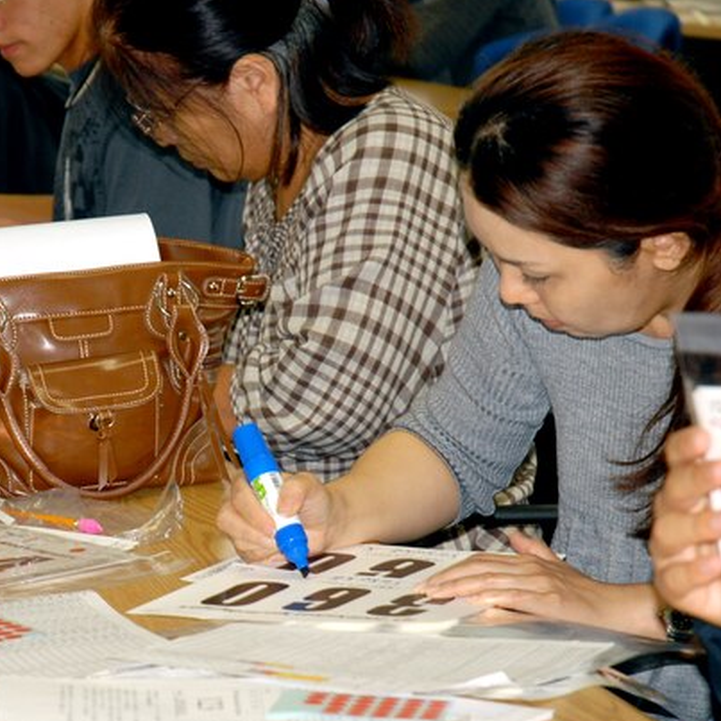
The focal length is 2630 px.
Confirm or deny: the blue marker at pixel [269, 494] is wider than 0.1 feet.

no

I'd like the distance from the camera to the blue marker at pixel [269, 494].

7 feet

